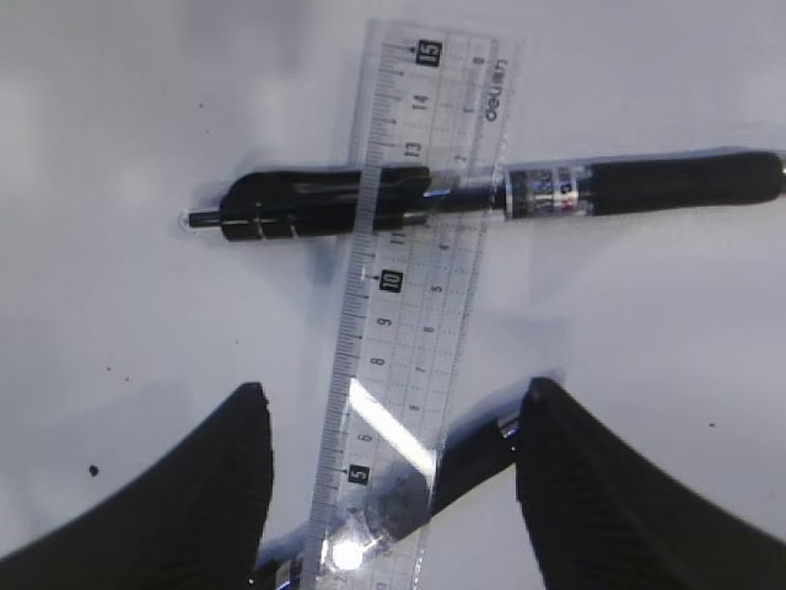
[INFO] TCP lateral offset to the pen at x=287, y=203: Left 2.3 cm.
[INFO] the ruler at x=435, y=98 from gripper fingertips: 6.5 cm.
[INFO] the pen at x=287, y=203 vertical alignment error from the tool axis, hand camera: Up 3.0 cm.
